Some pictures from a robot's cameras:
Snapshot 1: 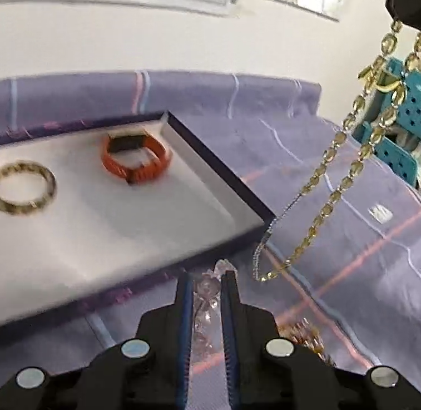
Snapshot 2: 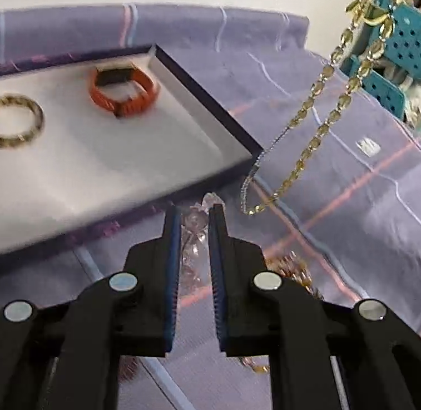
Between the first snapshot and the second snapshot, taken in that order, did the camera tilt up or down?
down
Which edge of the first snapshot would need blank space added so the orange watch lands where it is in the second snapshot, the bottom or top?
bottom
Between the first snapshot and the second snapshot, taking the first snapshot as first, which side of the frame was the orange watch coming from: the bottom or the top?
the bottom
